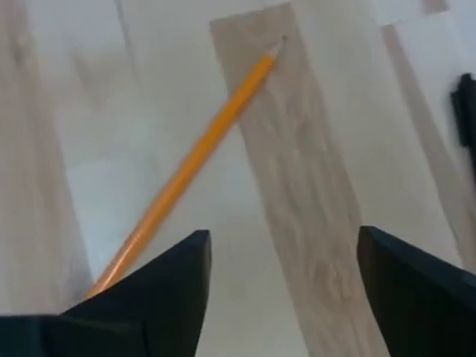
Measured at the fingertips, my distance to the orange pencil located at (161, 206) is 8.3 centimeters.
